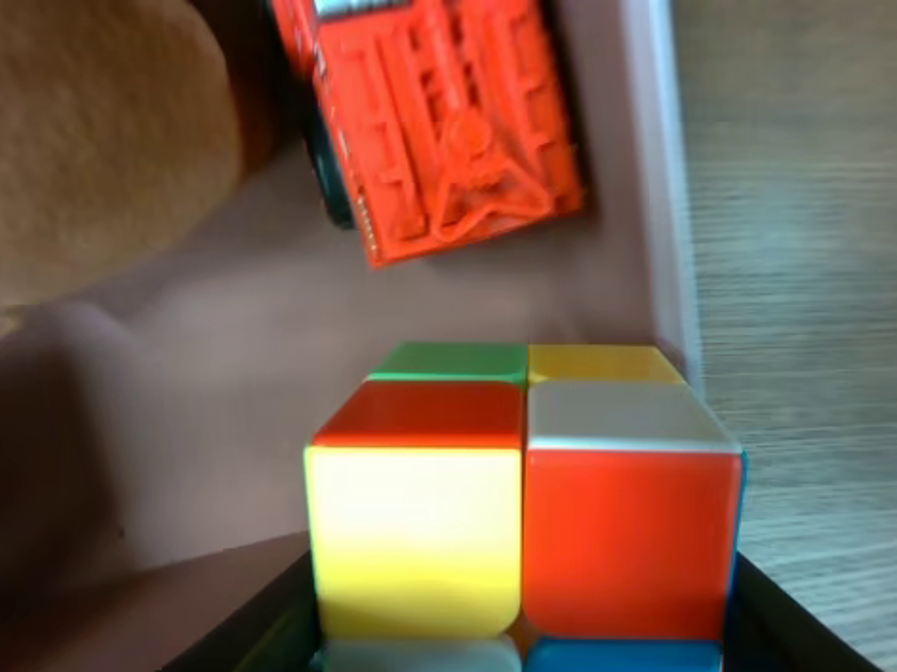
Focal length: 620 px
The cube at pixel (635,457) doesn't move. Which way, right or left, does the brown plush toy need to travel in the image to reach it? Right.
which way does the brown plush toy move in the image to get to the cube at pixel (635,457), up or down? Down.
Is the cube at pixel (635,457) too wide relative to a 50 mm gripper opening? No.
Relative to the camera, is the cube at pixel (635,457) closer or farther than the brown plush toy? Closer.
